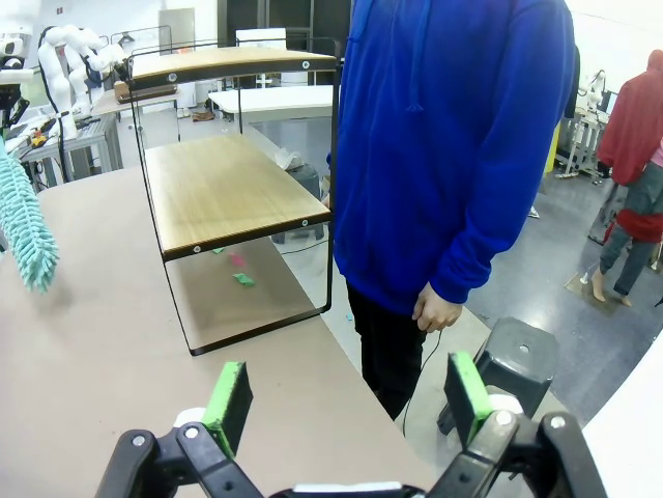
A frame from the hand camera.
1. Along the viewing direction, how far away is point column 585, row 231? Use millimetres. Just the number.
2562
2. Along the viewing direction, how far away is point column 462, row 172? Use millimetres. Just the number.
496
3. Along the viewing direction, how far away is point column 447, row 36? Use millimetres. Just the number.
400
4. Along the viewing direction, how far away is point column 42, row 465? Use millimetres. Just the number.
286
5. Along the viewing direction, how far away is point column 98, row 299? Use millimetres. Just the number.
530
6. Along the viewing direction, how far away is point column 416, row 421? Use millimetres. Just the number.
1284
